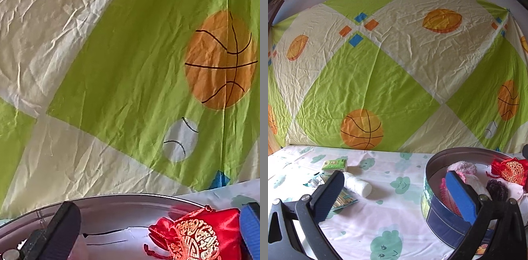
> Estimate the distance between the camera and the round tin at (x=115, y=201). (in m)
0.300 m
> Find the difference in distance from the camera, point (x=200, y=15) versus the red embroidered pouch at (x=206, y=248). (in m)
0.184 m
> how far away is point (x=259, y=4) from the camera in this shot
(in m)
0.356 m
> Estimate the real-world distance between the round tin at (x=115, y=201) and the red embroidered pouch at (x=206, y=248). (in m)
0.146 m
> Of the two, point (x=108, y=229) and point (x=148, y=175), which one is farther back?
point (x=148, y=175)
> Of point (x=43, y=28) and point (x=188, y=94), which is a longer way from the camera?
point (x=188, y=94)
